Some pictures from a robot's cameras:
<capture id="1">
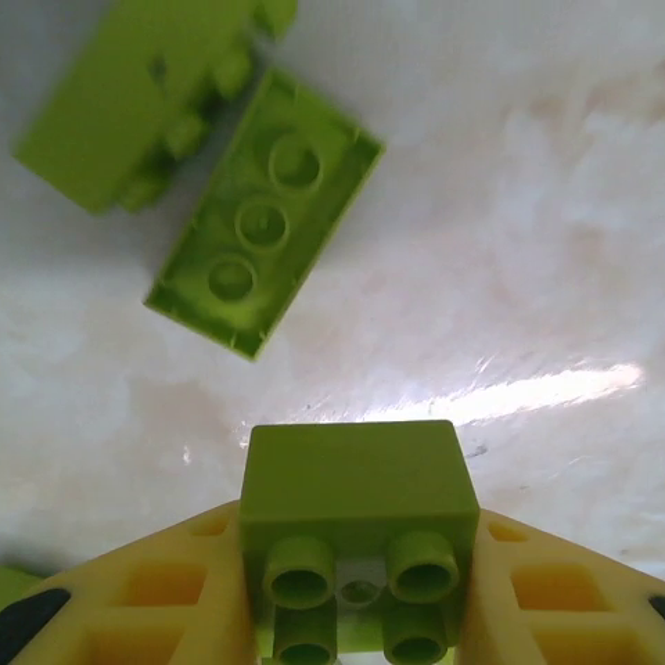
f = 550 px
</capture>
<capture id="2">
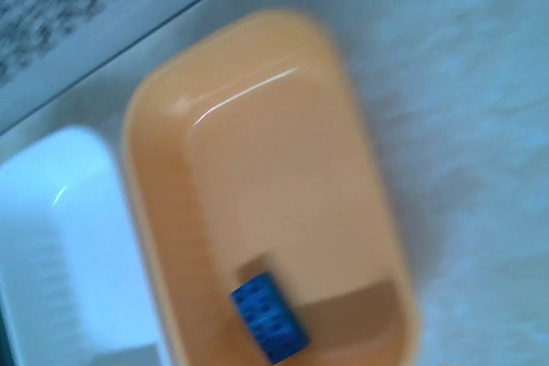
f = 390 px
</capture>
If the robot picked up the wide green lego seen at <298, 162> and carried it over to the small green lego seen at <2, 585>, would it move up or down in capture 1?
down
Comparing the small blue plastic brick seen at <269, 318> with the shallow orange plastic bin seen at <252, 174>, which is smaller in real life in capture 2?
the small blue plastic brick
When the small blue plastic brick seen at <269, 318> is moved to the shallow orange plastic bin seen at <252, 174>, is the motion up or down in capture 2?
up
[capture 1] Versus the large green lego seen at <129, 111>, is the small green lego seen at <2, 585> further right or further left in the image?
left
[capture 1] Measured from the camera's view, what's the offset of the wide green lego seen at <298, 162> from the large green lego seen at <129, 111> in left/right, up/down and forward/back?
right by 3.0 cm / down by 0.2 cm / forward by 2.7 cm
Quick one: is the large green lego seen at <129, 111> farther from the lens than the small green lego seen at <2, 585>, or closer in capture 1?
closer
